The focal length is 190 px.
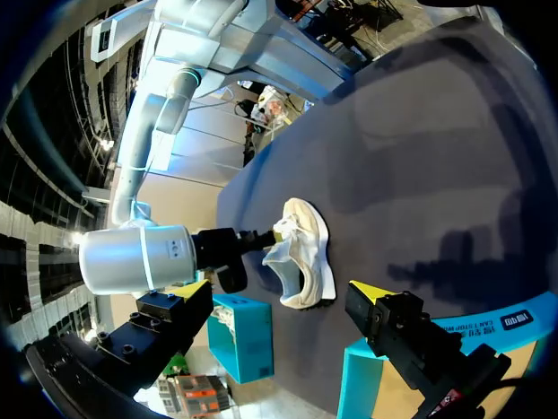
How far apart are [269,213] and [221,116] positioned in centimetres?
259.8

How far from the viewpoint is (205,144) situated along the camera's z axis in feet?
7.970

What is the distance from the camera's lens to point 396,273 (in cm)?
29.4

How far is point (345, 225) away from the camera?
414 mm

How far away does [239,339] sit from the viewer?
0.486 meters

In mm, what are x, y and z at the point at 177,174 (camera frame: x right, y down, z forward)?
(-1284, -446, 2124)

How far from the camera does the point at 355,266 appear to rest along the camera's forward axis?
1.221 ft

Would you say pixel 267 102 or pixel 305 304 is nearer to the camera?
pixel 305 304

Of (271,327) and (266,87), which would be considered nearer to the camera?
(271,327)

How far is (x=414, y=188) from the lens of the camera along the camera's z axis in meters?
0.290

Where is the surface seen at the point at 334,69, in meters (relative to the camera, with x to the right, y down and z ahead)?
(0.271, -0.695, 0.723)

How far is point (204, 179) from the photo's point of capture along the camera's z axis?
234.7cm

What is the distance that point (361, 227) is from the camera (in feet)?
1.244

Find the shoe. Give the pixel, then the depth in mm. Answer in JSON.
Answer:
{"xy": [306, 253], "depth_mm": 405}

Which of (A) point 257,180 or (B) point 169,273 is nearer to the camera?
(B) point 169,273

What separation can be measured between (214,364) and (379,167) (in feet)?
11.191

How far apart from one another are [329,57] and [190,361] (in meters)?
3.746

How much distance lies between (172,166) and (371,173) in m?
2.365
